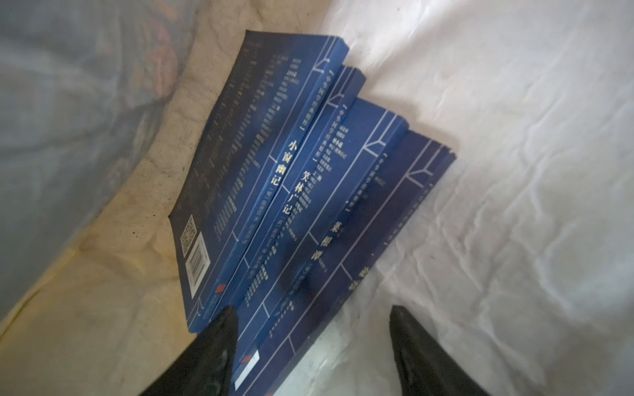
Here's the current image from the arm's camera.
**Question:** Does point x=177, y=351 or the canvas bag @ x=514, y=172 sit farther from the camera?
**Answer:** point x=177, y=351

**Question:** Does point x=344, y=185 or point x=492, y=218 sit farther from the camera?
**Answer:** point x=344, y=185

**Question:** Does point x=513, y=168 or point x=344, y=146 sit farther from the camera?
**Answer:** point x=344, y=146

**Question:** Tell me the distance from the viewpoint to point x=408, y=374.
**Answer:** Its depth is about 8.5cm.

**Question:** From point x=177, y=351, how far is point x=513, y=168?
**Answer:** Best guess: 20.4cm.

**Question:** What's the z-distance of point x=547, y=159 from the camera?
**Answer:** It's 7.2cm away.

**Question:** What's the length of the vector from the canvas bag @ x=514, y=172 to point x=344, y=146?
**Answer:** Around 6.6cm.

